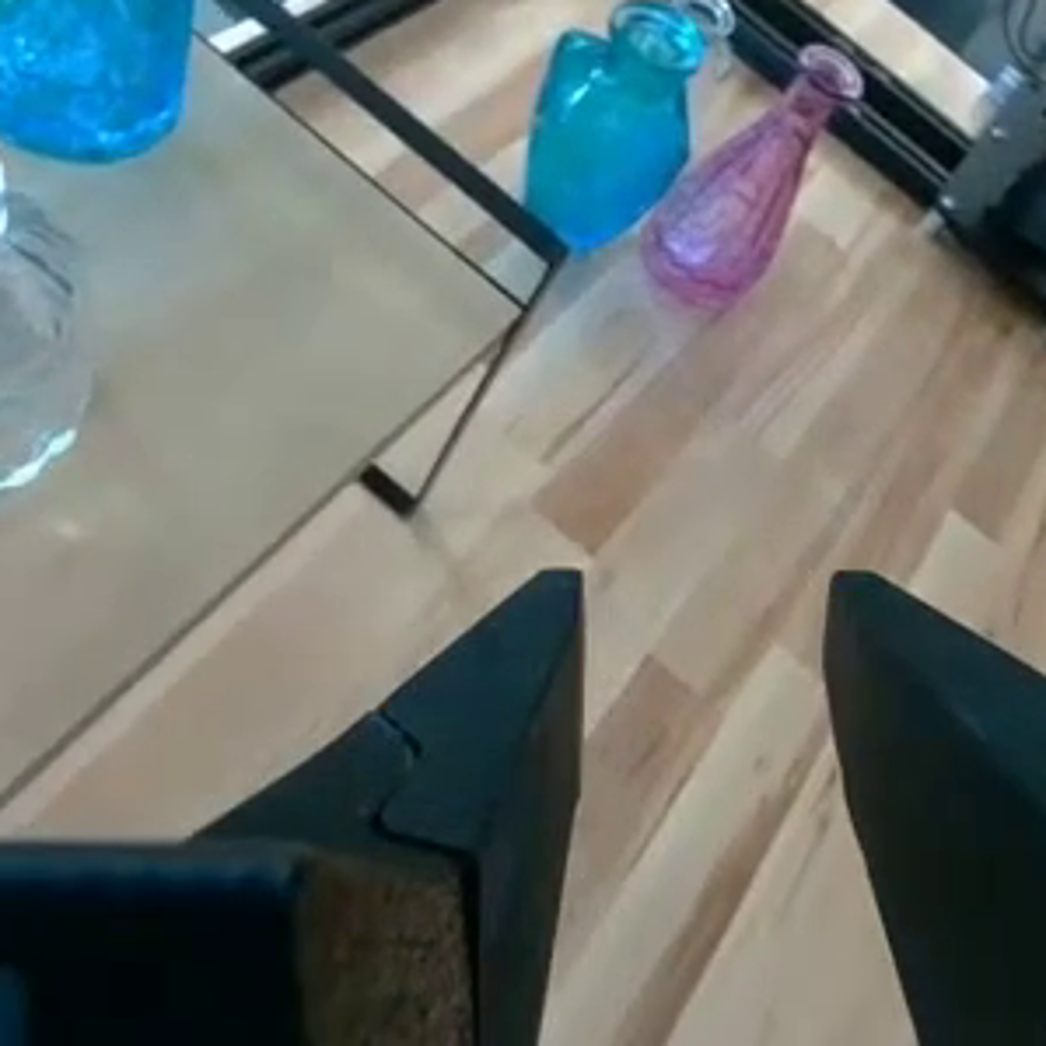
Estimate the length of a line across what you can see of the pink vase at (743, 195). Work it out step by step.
True size ≈ 14.9 cm
Edge pixels: (670, 293), (844, 61)
Size in the image = √((844 − 670)² + (293 − 61)²) = 290 px
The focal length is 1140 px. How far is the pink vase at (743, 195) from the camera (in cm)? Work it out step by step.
Depth = focal length × true size ÷ size in the image = 1140 × 14.9 ÷ 290 = 58.6 cm
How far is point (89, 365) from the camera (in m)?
0.295
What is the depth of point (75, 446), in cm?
29.0
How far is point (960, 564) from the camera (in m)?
0.595
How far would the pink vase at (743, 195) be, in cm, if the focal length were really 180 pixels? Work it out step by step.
Depth = focal length × true size ÷ size in the image = 180 × 14.9 ÷ 290 = 9.2 cm
